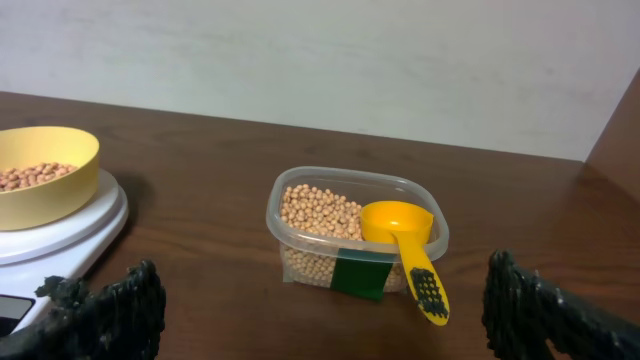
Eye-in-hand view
For this photo, is the yellow scoop at pixel (x=401, y=222) or the bean tub at pixel (x=277, y=225) closer to the camera? bean tub
Is the spot at (x=560, y=301) less than 1.6in away from where the picture was taken? Yes or no? no
From where the camera stands, is the spot at (x=148, y=102) or the spot at (x=163, y=218) closer? spot at (x=163, y=218)
which one closer to camera, the spot at (x=599, y=112) or the spot at (x=158, y=240)? spot at (x=158, y=240)
Please tell me the depth of the spot at (x=227, y=59) as seen from the camera. (in inches) Number only. 21.8
what is distance of the spot at (x=132, y=181) to the camera
(in inches) Number only. 16.1
